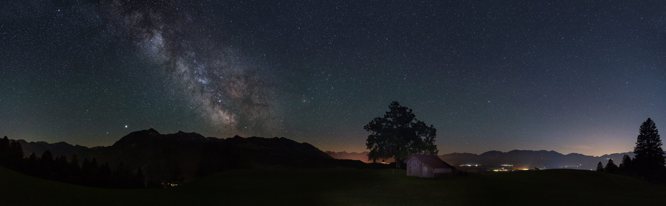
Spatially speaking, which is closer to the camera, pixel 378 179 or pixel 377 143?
pixel 378 179

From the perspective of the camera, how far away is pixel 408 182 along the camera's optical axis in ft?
154

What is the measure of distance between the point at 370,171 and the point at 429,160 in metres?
13.5

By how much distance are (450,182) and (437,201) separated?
15713 millimetres

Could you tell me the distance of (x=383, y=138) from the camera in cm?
7125

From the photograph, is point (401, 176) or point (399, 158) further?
point (399, 158)

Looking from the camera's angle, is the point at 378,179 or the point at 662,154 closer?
the point at 378,179

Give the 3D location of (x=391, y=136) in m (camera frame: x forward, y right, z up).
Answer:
(71.12, 13.08, -7.36)

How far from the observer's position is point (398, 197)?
34.4 m

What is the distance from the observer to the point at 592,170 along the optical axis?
59156 mm

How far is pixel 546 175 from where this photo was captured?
54188 millimetres

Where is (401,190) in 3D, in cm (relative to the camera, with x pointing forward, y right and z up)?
(3972, 849, -1078)

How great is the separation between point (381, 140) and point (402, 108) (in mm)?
8905

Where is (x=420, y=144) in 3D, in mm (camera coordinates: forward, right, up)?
(72312, 19750, -9361)

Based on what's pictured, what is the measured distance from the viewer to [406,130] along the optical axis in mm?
73125

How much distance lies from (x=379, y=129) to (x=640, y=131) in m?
65.0

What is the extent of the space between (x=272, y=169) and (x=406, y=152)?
103 ft

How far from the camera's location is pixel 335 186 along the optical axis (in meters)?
45.8

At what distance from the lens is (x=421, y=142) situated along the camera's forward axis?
7269 cm

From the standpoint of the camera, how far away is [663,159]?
242 feet

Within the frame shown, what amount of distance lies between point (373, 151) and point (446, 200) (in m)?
42.1

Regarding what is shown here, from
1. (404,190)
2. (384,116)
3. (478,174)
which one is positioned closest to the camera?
(404,190)

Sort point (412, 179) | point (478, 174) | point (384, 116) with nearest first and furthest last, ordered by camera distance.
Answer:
point (412, 179), point (478, 174), point (384, 116)
